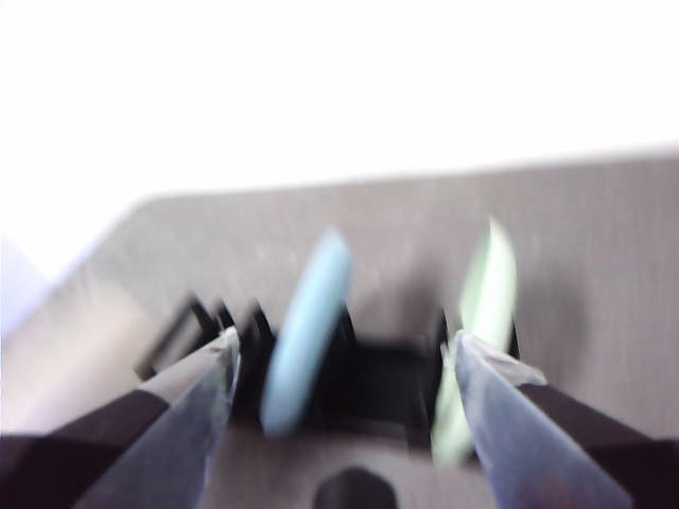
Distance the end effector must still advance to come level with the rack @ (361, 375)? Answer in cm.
33.5 centimeters
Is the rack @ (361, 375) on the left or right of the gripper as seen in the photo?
right
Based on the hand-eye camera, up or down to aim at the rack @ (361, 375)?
down
